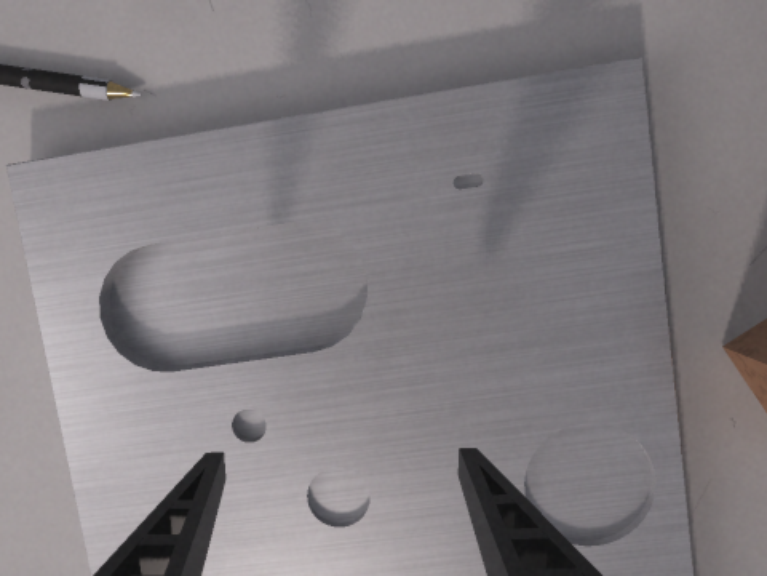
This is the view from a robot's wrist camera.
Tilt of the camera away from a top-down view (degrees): 7°
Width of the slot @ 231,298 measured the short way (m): 0.045 m
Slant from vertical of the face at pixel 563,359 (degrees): 90°
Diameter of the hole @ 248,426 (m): 0.012 m
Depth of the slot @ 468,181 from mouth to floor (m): 0.003 m
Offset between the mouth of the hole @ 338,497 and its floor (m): 0.003 m
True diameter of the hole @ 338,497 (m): 0.022 m
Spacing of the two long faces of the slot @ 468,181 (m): 0.004 m
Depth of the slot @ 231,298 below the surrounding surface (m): 0.009 m
